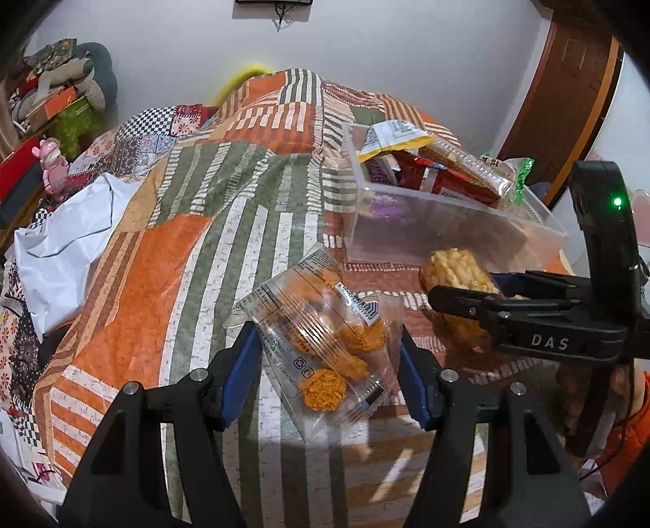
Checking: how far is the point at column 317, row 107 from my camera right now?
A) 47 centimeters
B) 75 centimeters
A)
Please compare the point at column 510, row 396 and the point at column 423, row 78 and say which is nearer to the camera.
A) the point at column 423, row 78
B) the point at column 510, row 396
B)
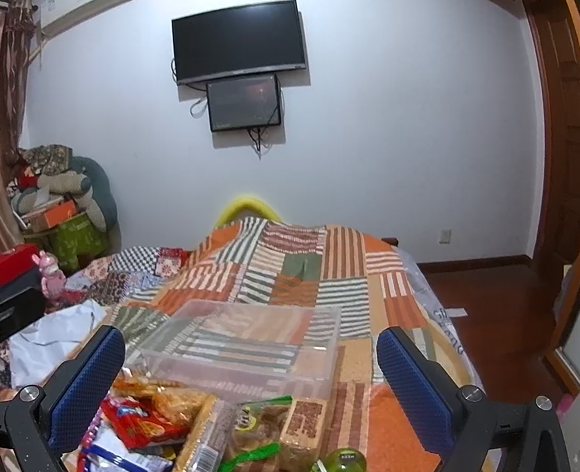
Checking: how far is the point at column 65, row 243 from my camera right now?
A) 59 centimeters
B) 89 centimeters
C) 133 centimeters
C)
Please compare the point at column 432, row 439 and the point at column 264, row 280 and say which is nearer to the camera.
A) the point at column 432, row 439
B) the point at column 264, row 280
A)
